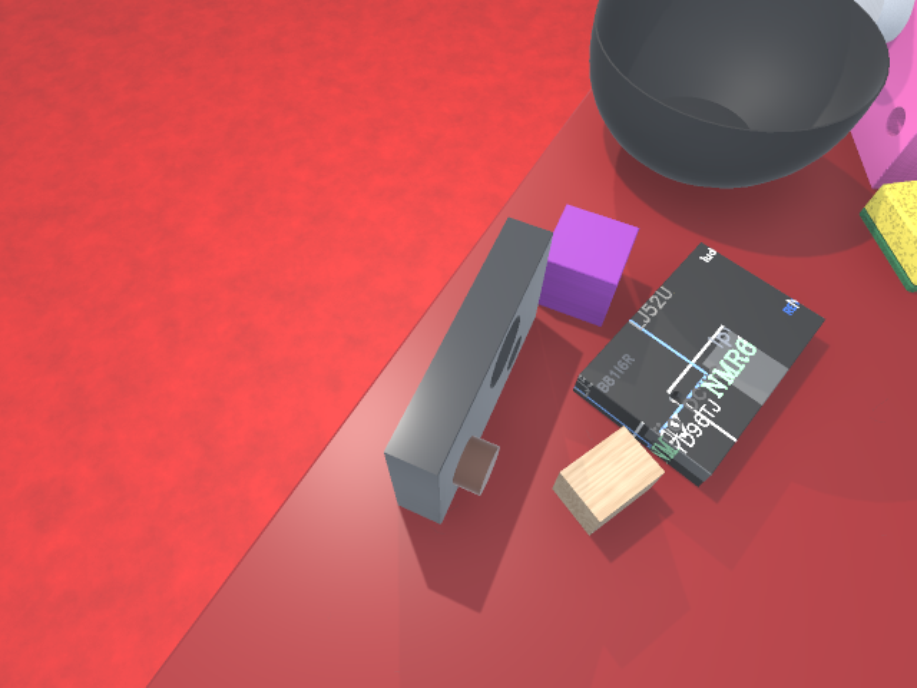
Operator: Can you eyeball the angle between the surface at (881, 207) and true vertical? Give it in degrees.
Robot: about 0°
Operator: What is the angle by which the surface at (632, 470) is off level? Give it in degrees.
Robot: about 0°
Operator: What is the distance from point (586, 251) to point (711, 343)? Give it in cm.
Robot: about 8.9 cm
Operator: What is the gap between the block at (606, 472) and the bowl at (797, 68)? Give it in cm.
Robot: about 17.2 cm
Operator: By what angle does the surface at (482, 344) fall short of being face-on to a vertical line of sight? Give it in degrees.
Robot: about 0°
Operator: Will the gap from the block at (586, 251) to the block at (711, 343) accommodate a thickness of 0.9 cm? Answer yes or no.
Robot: yes
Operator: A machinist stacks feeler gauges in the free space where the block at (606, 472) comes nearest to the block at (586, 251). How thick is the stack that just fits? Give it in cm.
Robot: about 7.7 cm
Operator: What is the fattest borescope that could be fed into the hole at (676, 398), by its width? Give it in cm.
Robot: about 0.8 cm
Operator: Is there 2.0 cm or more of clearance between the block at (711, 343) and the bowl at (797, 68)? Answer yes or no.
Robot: yes
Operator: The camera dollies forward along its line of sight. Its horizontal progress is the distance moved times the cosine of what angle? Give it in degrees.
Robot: about 60°
